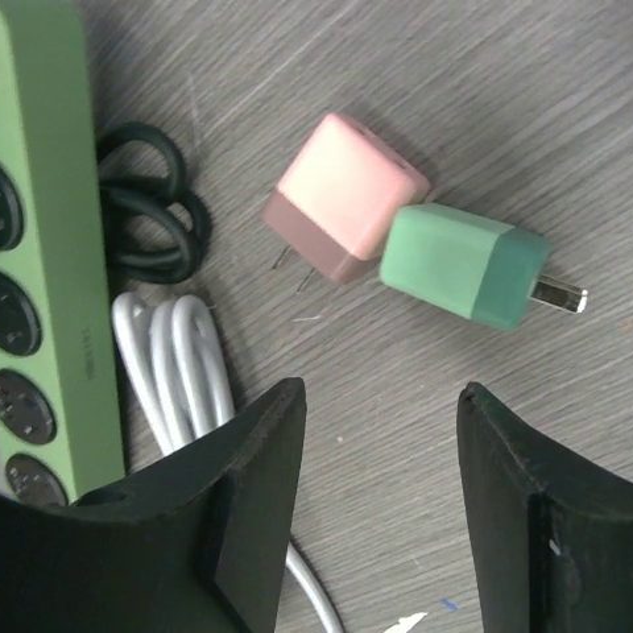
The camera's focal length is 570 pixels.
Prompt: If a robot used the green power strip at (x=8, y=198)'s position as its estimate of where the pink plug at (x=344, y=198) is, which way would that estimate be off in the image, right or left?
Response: left

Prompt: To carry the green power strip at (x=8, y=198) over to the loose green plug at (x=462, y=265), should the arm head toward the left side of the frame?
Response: no

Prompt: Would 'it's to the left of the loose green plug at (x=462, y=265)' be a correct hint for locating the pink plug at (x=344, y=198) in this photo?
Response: yes

